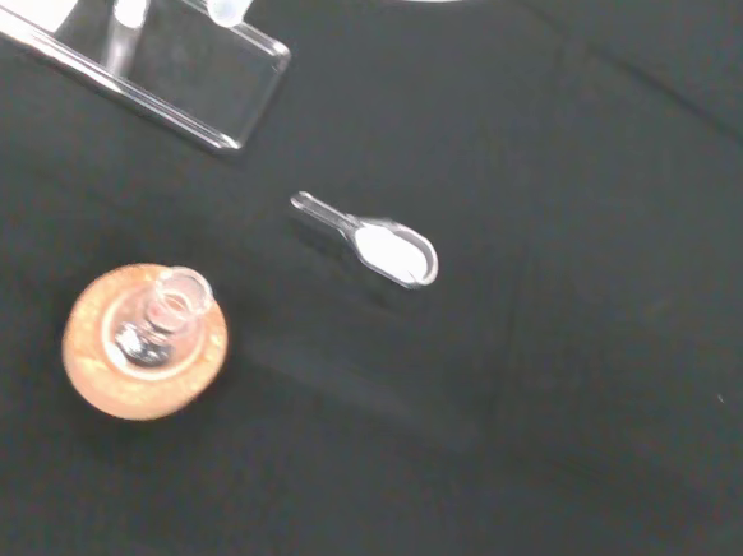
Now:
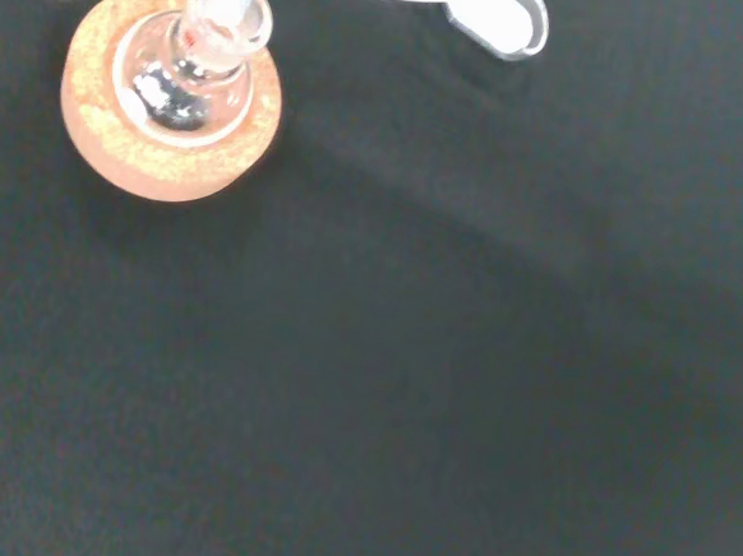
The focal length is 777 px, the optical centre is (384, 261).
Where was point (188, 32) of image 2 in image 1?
[153, 307]
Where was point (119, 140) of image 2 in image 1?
[104, 380]
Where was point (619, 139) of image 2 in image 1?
[505, 340]
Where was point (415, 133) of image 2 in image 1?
[336, 349]
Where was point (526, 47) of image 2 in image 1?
[422, 279]
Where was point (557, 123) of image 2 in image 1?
[451, 331]
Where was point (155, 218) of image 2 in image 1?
[131, 433]
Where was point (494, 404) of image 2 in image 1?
out of view
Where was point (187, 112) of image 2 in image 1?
[155, 354]
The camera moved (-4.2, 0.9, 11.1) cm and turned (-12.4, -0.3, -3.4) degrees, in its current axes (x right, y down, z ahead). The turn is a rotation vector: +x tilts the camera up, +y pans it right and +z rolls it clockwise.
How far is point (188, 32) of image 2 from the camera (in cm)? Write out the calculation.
Match in image 1: (153, 307)
Lens distortion: small
Without the rotation = (153, 307) rotated by (12.4, 0.3, 3.4) degrees = (157, 124)
Disparity in y = 124 - 32 = 92 px
Pixels from centre = 124 - 261 = -137 px
Depth = (focal length * move down - pixels from centre * move ahead) / disparity = (777 * 0.9 - (-137) * 11.1) / 92 = (699.3 - (-1520.7)) / 92 = 2220 / 92 = 24.1 cm
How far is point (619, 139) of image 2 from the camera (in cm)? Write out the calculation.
Match in image 1: (505, 340)
Lens distortion: small
Without the rotation = (505, 340) rotated by (12.4, 0.3, 3.4) degrees = (509, 178)
Disparity in x = 509 - 619 = -110 px
Pixels from centre = 509 - 384 = 125 px
Depth = (focal length * move right - pixels from centre * move ahead) / disparity = (777 * (-4.2) - 125 * 11.1) / (-110) = (-3263.4 - 1387.5) / (-110) = -4650.9 / (-110) = 42.3 cm
